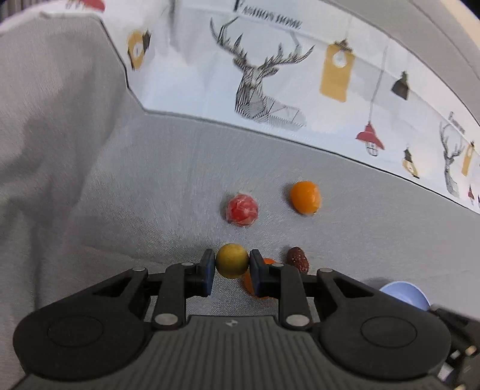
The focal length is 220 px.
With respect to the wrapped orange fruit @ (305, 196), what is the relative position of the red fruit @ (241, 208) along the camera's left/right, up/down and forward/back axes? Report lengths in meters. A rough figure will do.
0.07 m to the left; 0.01 m down; 0.03 m back
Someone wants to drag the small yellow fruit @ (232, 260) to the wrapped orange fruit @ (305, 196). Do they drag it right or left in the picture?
right
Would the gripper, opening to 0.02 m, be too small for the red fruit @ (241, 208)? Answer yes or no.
yes
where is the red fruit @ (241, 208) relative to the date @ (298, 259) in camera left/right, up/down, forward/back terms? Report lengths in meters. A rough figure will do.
0.06 m to the left; 0.05 m up; 0.00 m forward
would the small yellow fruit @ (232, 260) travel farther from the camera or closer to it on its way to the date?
farther
